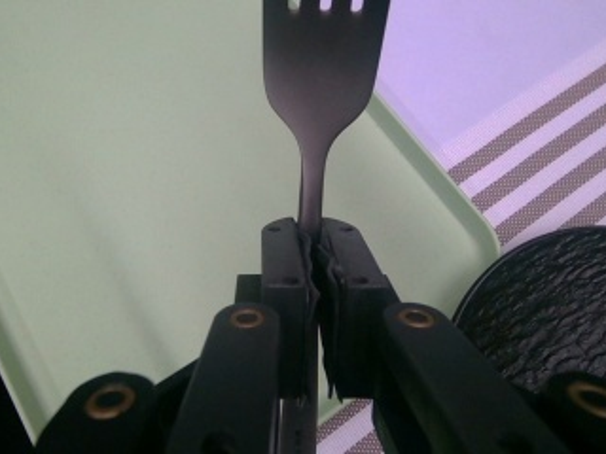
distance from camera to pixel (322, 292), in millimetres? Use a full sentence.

From where the picture was taken, pixel (322, 292) is about 91 mm away.

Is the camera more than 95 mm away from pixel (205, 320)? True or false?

true

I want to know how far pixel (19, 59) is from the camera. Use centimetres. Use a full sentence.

Measured from the camera, pixel (19, 59) is 27.0 cm away.

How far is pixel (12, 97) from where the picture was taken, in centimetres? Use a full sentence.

Seen from the camera, pixel (12, 97) lies at a depth of 26.0 cm.

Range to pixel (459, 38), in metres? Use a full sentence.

Relative to the camera, pixel (459, 38) sits at a depth of 0.305 m.

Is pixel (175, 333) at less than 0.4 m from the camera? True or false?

true

